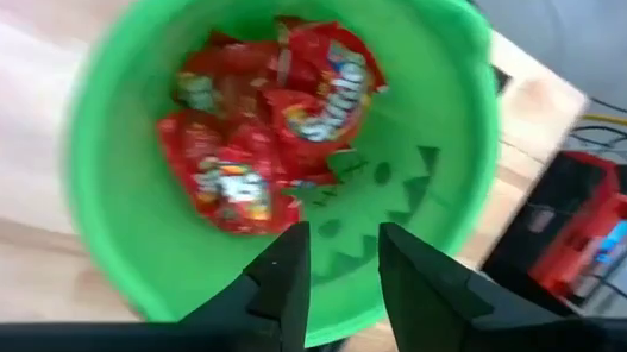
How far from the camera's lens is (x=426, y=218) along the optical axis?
0.20 metres

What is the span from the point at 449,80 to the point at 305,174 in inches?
4.30

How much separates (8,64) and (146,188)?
0.419 ft

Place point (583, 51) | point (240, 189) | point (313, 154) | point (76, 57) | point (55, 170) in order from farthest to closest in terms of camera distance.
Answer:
1. point (583, 51)
2. point (55, 170)
3. point (76, 57)
4. point (313, 154)
5. point (240, 189)

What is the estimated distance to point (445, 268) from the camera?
0.08 m

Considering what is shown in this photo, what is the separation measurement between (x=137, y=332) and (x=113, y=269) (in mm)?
122

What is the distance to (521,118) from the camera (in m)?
0.34

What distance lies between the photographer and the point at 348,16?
0.17m

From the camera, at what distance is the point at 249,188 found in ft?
0.60

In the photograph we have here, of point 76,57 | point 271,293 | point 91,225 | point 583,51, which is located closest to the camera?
point 271,293

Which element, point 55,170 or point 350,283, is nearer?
point 350,283

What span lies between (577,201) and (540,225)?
0.453ft

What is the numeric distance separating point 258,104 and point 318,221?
8.7 centimetres

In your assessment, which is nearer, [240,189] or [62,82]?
[240,189]

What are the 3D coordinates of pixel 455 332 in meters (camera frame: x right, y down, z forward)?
(0.024, 0.026, 0.064)

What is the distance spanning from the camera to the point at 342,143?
0.20 meters

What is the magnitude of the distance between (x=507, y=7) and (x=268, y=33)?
1.25m

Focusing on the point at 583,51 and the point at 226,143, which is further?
the point at 583,51

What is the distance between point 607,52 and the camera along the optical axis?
136.8cm

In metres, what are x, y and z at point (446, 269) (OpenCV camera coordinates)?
(0.027, 0.019, 0.076)

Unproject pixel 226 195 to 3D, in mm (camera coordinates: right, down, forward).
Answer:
(-41, 9, 184)

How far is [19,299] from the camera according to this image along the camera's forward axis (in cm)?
27.5

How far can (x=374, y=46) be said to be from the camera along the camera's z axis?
0.635 ft
